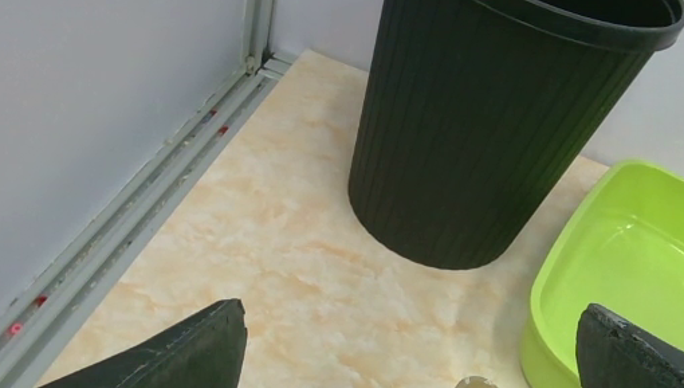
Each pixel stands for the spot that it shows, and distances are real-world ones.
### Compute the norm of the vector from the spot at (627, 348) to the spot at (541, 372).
about 36.0cm

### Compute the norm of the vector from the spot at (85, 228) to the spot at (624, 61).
about 48.0cm

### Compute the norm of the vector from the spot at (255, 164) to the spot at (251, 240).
about 10.4cm

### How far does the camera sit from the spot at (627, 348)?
about 10.7cm

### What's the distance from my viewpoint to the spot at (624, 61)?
about 38.4cm

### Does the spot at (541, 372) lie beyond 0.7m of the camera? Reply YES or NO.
NO

